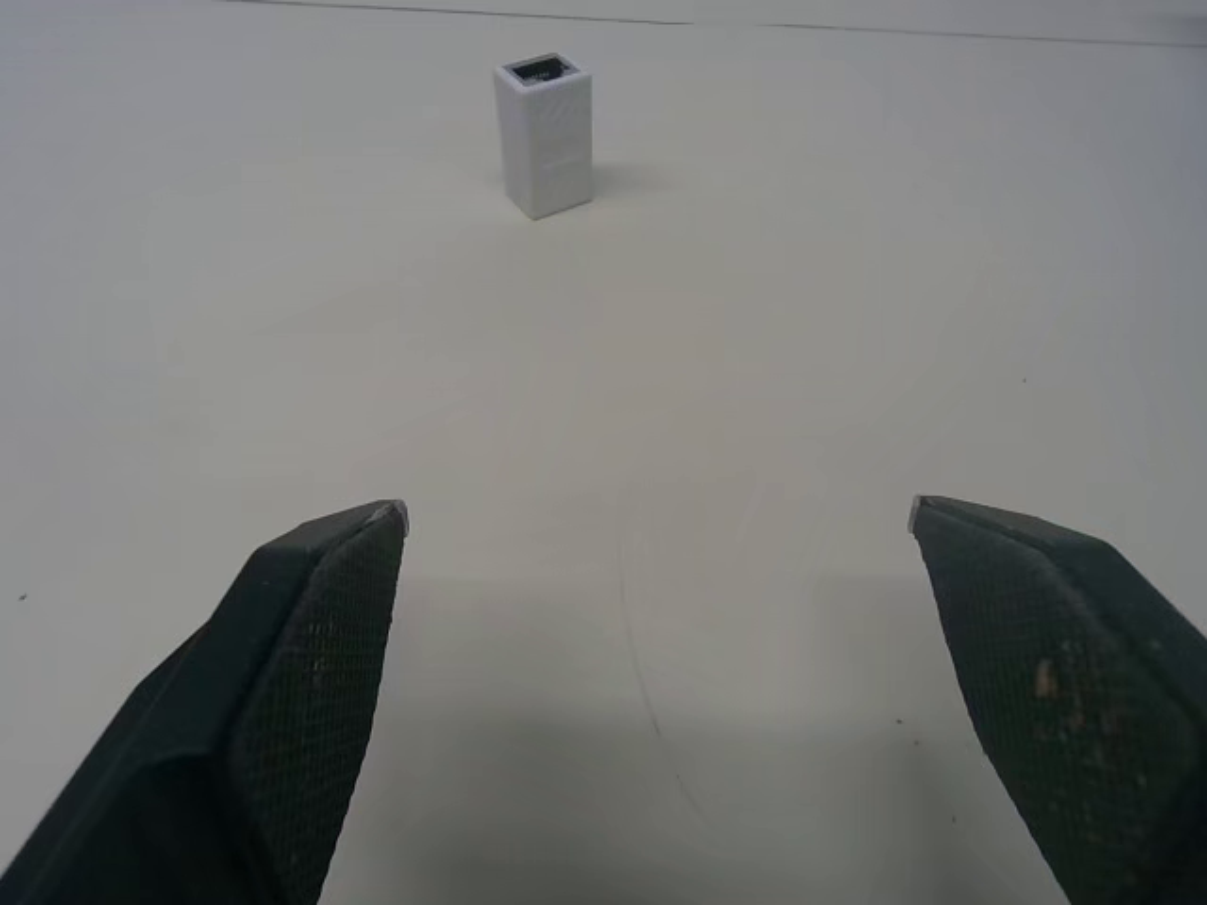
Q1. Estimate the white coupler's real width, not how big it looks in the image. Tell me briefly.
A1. Approximately 0.024 metres.

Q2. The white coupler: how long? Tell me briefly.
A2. Probably 0.040 metres.

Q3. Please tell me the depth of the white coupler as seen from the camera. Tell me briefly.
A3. Estimated at 0.188 metres.

